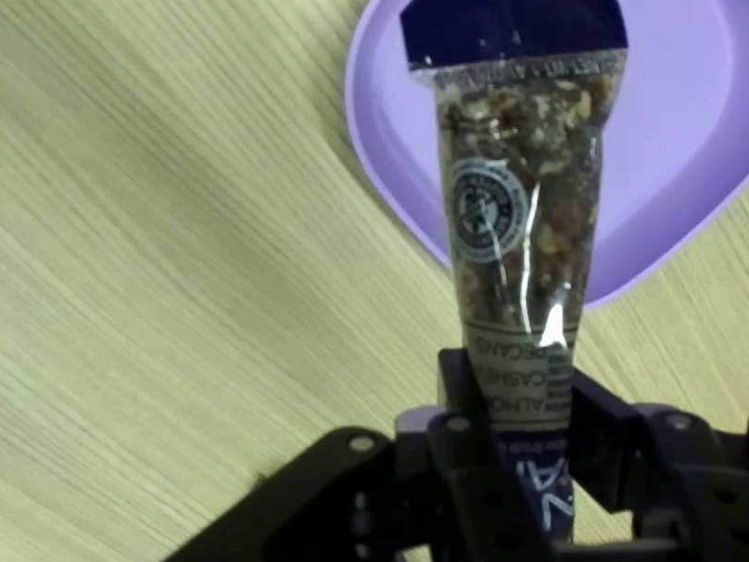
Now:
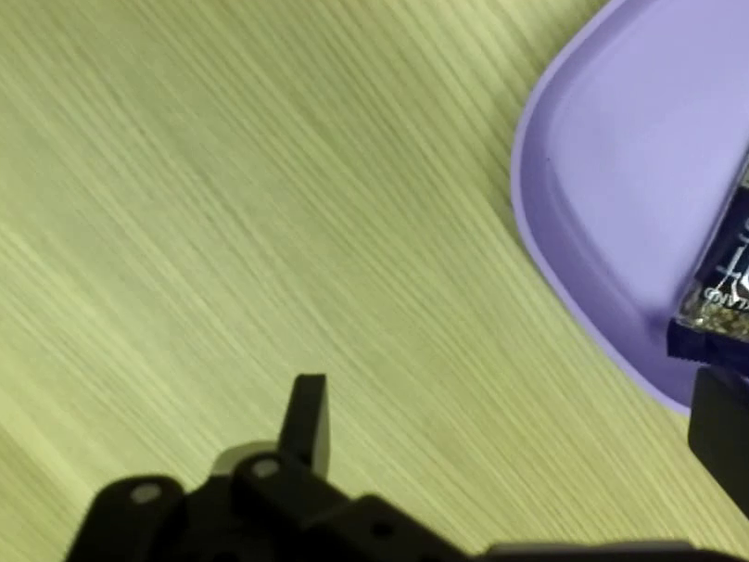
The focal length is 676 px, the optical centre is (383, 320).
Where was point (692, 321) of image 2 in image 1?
hidden
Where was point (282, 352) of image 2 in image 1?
[137, 311]
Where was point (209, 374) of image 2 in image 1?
[61, 345]
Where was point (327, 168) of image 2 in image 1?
[164, 117]
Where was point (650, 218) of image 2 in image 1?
hidden
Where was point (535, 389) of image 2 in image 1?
[386, 313]
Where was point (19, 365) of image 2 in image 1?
out of view
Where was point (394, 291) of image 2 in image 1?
[245, 235]
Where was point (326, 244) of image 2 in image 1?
[172, 194]
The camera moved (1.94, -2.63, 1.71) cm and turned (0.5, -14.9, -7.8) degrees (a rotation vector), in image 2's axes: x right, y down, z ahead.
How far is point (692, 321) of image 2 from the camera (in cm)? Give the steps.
Match in image 1: hidden, so can't triangulate
Depth: about 27.9 cm
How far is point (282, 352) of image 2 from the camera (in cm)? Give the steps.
Match in image 1: (137, 311)
Lens distortion: small
Corrected for the turn = (137, 311) rotated by (-0.5, 14.9, 7.8) degrees = (325, 297)
Shift in y = 297 - 352 = -55 px
Pixels from centre = 297 - 320 = -23 px
Depth = (focal length * move down - pixels from centre * move ahead) / shift = (676 * (-2.63) - (-23) * 1.71) / (-55) = (-1777.88 - (-39.33)) / (-55) = -1738.55 / (-55) = 31.6 cm
